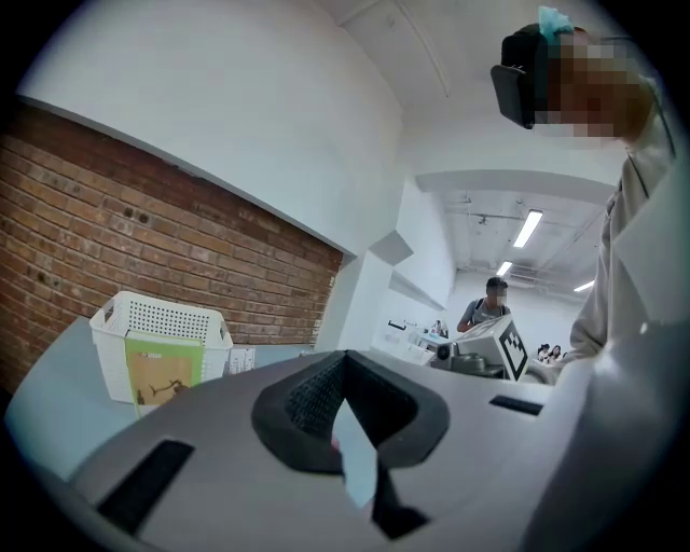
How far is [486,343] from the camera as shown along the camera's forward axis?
124 mm

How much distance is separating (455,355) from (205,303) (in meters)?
0.839

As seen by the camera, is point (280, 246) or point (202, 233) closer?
point (202, 233)

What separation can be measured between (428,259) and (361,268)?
1625mm

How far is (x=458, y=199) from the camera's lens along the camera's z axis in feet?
7.178

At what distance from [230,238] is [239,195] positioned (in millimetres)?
190

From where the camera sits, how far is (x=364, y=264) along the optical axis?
103.4cm

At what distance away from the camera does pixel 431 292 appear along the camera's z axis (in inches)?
103.50

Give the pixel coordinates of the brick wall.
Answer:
[108, 216]

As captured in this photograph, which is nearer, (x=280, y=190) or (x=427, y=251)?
(x=280, y=190)

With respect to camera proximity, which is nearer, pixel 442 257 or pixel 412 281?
pixel 412 281

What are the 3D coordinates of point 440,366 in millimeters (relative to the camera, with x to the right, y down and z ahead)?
(116, 111, 162)

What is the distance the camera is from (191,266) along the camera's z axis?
0.519 m

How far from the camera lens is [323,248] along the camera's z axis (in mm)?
1016

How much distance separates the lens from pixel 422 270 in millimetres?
2013

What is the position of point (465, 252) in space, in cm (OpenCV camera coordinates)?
(340.6, -57.2, 390.8)

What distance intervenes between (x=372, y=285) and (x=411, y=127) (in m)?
1.507

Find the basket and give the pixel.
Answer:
(112,364)

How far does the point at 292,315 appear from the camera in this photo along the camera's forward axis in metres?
0.927
